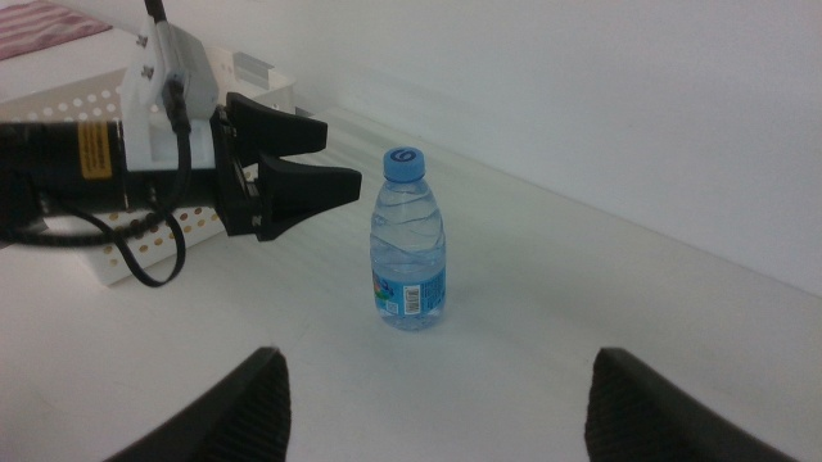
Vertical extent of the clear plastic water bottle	6.7 in.
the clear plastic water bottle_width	2.4 in.
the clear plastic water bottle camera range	17.5 in.
